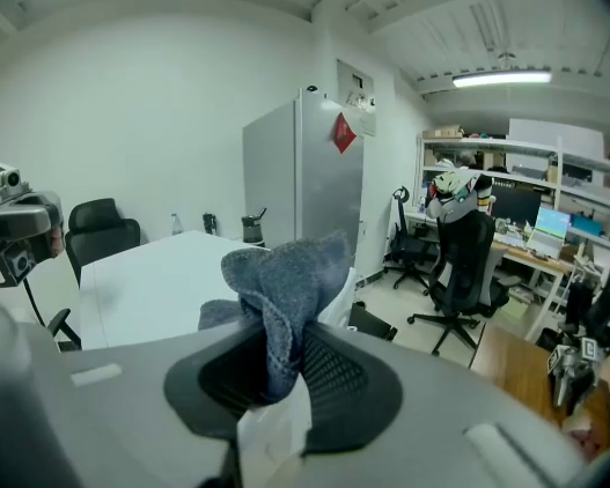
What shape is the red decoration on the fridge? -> It is a diamond, like a square standing on one corner.
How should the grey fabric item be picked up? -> Pinch a fold of it gently between the fingers and lift, since it is soft and flexible.
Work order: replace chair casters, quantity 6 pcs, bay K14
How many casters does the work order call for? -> 6 pcs
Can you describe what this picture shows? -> A wide-angle view of an office or workshop shows a gripper with grey fabric in front of it, a white table, a tall grey fridge, black office chairs, and desks with shelves behind them.
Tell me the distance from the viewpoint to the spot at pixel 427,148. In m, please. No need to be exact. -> 2.2
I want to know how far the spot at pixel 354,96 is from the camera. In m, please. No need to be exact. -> 1.2
